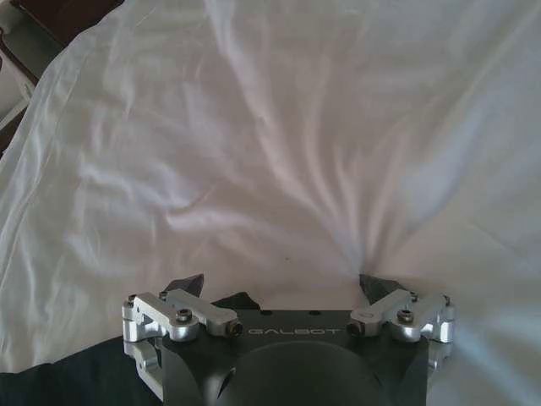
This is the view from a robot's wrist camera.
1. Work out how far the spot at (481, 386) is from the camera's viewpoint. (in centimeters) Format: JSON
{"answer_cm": 13}
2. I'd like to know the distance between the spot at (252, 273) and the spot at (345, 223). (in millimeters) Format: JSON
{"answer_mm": 78}
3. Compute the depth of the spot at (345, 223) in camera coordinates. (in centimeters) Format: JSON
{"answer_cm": 21}
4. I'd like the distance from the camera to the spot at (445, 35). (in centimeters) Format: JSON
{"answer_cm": 25}
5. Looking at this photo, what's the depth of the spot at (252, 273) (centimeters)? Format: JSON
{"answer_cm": 24}
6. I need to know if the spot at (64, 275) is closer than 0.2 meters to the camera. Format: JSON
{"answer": false}
